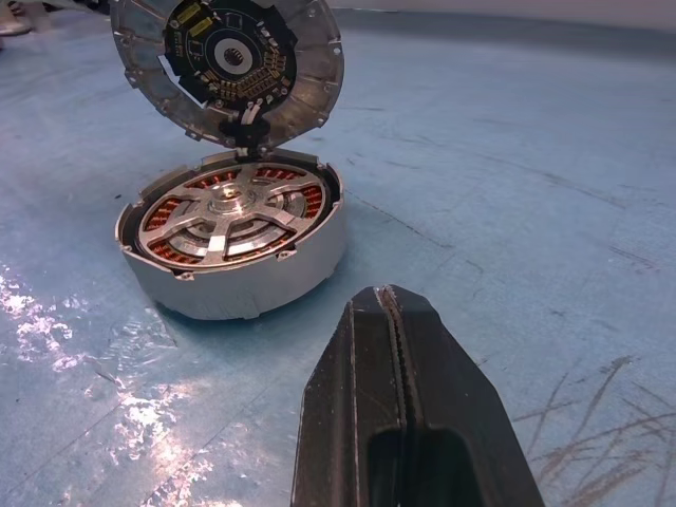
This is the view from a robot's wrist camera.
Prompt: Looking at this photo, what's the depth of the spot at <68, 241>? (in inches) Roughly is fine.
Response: Around 9 in

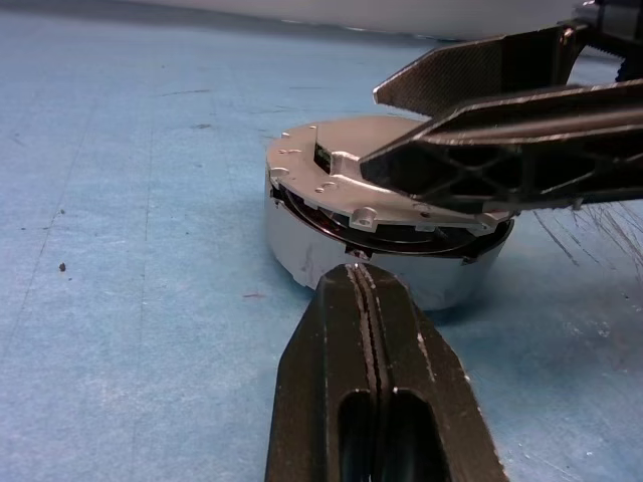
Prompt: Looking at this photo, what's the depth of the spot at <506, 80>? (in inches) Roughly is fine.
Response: Around 6 in

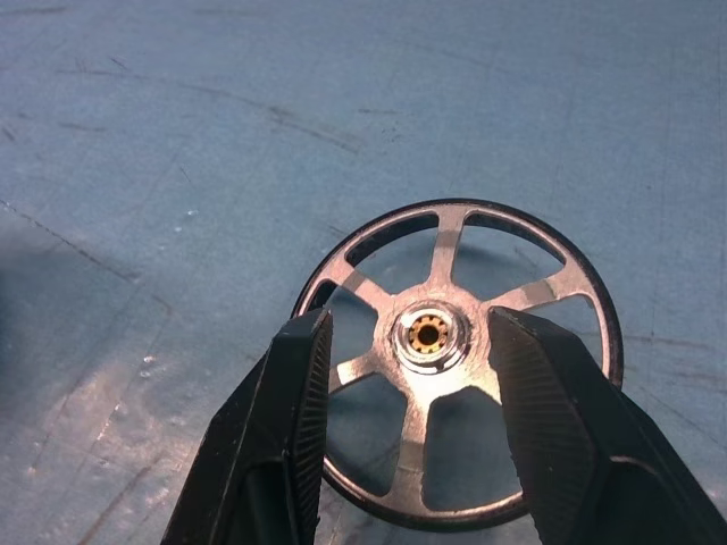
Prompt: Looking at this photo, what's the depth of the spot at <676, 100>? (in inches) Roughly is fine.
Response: Around 7 in

